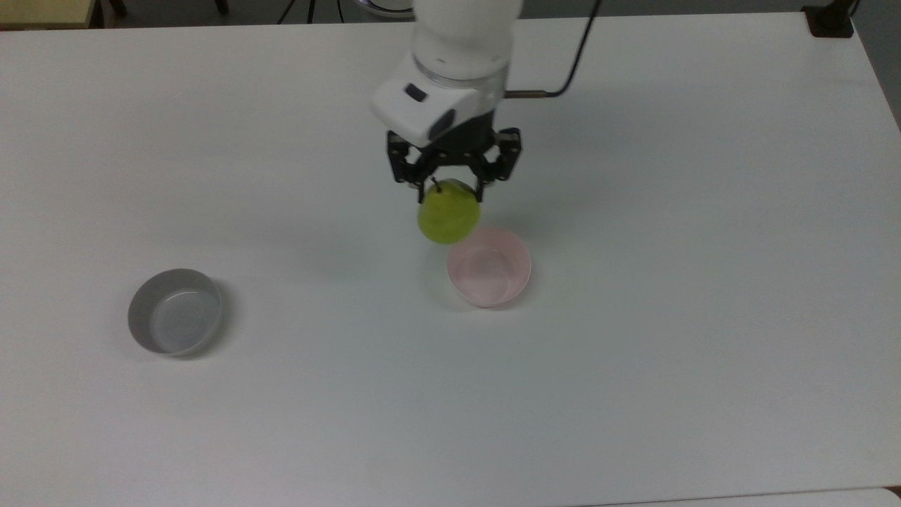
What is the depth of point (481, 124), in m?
0.583
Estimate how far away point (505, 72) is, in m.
0.540
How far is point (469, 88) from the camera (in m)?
0.527
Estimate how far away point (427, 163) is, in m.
0.660
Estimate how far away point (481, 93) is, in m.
0.536
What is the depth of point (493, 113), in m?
0.590
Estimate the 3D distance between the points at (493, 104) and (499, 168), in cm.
13.7
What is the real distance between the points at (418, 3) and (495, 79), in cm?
9.2
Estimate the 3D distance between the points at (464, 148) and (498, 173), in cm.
9.5
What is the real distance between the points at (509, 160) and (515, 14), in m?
0.195
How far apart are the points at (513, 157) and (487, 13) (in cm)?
21.2
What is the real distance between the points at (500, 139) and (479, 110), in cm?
9.7
